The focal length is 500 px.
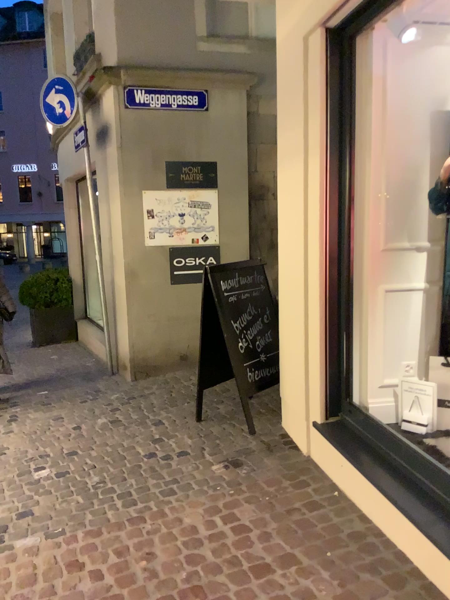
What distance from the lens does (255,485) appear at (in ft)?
9.22

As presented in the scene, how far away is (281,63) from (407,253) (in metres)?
1.33

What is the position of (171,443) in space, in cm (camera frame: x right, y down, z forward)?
(-37, 105, 349)

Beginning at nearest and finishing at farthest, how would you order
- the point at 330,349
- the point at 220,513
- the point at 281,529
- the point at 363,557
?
the point at 363,557 < the point at 281,529 < the point at 220,513 < the point at 330,349

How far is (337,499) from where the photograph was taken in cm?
258

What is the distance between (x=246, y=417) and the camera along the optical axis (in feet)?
11.5

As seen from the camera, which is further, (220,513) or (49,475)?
(49,475)

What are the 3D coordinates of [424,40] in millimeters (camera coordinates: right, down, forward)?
(1081, -1369, 2674)

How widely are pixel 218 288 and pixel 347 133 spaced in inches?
56.4

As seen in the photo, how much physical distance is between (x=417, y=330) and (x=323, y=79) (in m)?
1.53

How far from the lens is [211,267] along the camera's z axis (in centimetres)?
375

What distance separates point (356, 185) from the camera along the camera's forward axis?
2.78 m

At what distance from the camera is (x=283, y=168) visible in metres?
2.96

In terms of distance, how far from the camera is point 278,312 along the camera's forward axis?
3246mm

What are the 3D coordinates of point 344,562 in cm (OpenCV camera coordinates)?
(51, 113, 208)

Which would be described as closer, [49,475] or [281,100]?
[281,100]

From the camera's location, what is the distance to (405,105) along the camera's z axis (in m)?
2.72

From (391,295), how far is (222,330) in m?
1.23

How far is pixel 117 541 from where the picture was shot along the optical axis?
7.78 feet

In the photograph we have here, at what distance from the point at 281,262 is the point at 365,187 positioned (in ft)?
2.24

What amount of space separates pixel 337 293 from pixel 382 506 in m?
1.16

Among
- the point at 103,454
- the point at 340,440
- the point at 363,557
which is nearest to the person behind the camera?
the point at 363,557

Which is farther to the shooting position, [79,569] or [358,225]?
[358,225]
